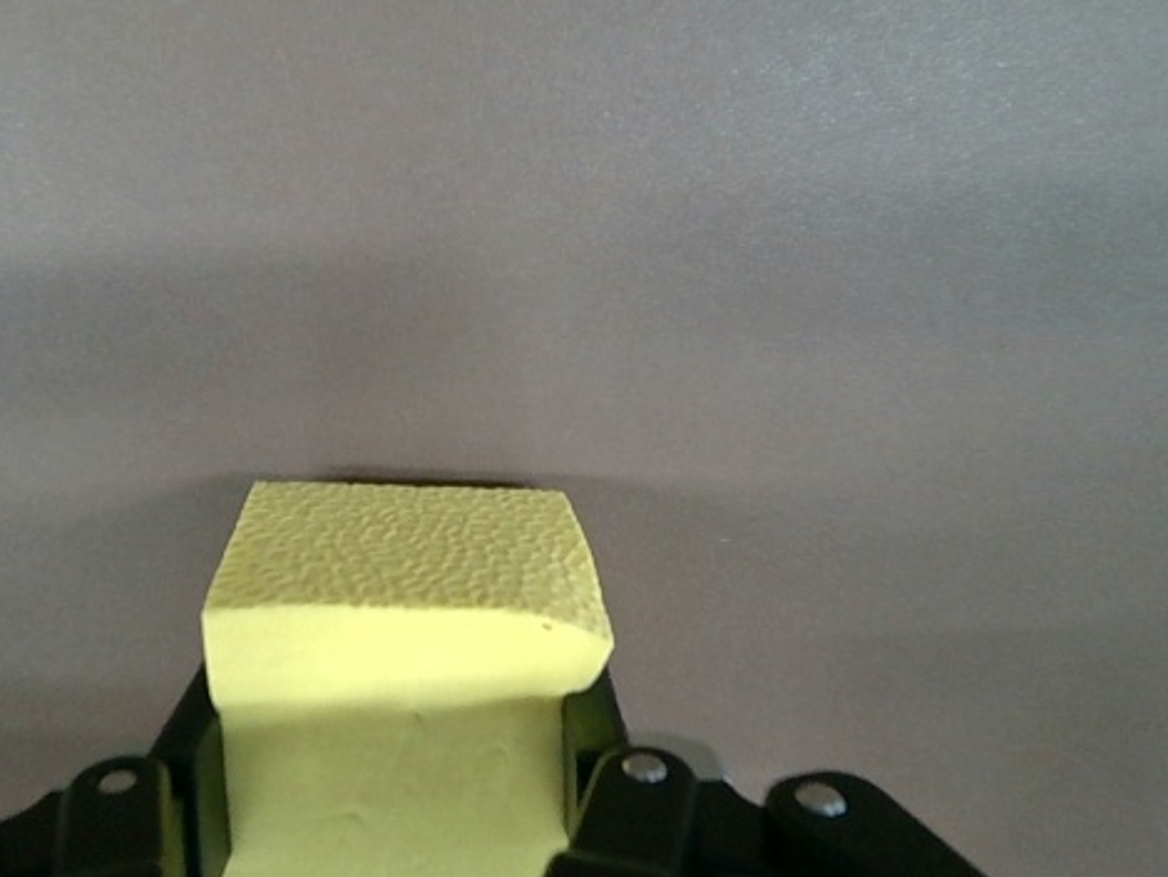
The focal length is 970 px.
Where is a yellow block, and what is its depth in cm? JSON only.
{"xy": [398, 634], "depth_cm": 13.5}
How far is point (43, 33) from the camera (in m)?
0.19
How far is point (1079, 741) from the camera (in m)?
0.21
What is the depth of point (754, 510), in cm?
20.5
